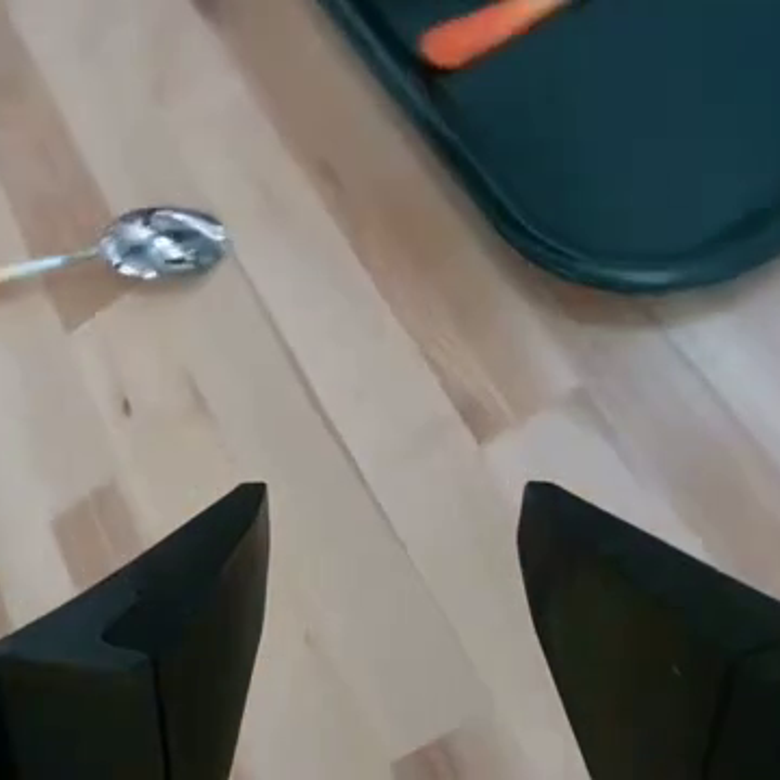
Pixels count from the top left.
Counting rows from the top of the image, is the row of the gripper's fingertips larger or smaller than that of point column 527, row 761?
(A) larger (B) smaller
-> B
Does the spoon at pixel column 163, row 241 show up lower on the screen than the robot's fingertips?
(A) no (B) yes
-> A
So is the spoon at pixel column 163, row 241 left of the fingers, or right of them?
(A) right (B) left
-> B
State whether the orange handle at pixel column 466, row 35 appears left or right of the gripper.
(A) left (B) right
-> B
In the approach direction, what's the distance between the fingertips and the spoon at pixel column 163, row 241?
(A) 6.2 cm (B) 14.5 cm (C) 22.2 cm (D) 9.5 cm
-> C
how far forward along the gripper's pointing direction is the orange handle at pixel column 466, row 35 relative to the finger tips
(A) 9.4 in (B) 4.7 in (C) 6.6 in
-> A
